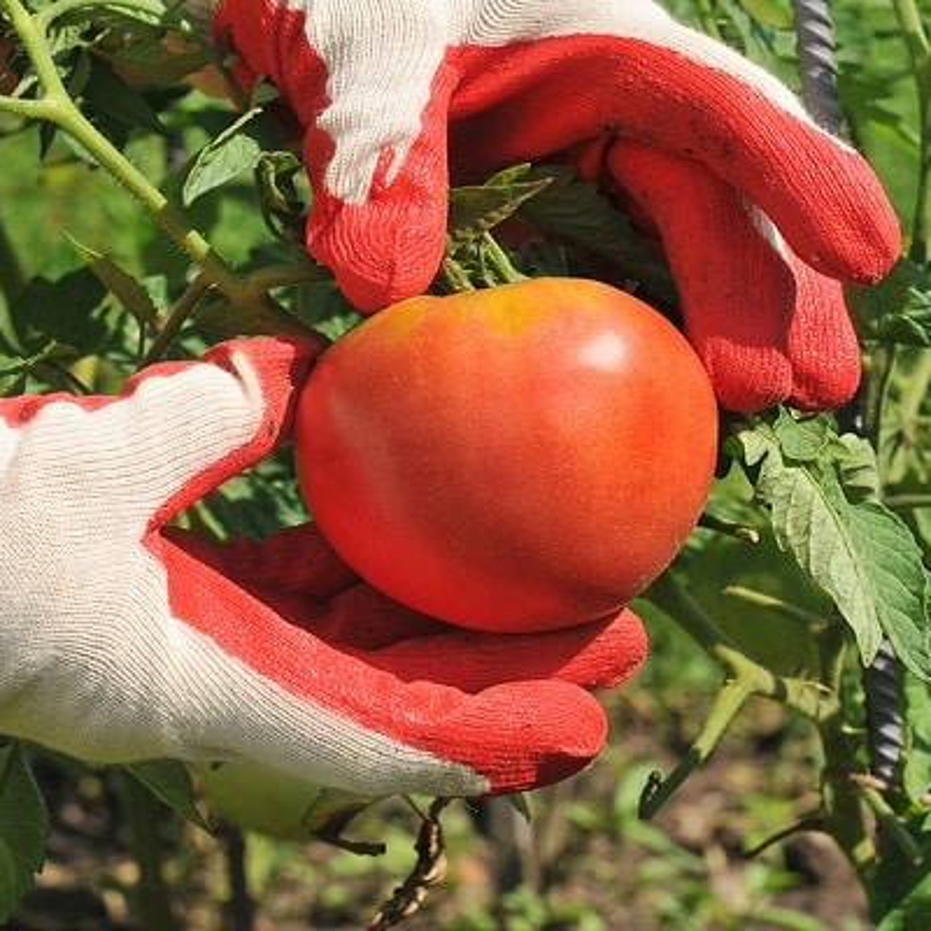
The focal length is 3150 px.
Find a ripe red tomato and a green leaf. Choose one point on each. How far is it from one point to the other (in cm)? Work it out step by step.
Ripe red tomato: at (508, 450), depth ≈ 72.3 cm
Green leaf: at (846, 545), depth ≈ 74.3 cm
Difference in the image plane ≈ 8.4 cm
Depth difference = 74.3 − 72.3 = 2.0 cm
Straight-line distance = √(difference in the image plane² + depth difference²) = √(8.4² + 2.0²) = 8.6 cm
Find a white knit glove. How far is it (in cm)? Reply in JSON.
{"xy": [112, 592], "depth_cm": 74.2}
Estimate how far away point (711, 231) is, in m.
0.756
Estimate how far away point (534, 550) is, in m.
0.727
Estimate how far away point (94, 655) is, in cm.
74.2
